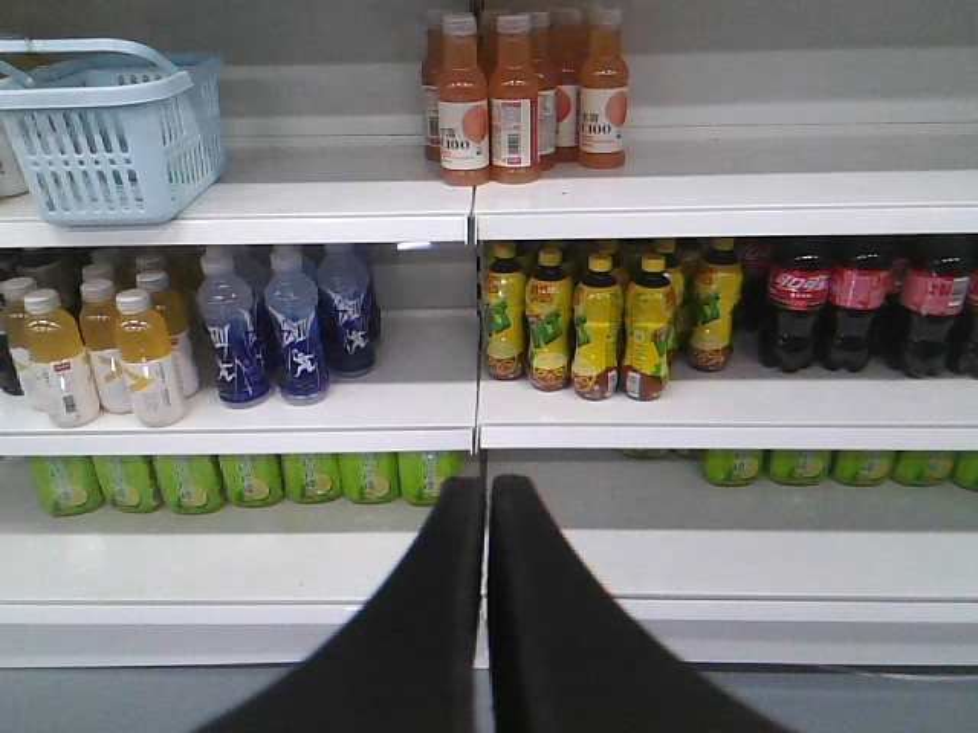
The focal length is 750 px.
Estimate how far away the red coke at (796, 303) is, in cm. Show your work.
Physical size ≈ 7.3 cm
Endpoints: (768, 299), (822, 307)
Apparent size = √((822 − 768)² + (307 − 299)²) = 55 px
Distance = focal length × physical size / apparent size = 750 × 7.3 / 55 = 99.5 cm
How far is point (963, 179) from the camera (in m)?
0.944
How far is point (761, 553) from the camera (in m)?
1.136
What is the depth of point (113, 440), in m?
1.021
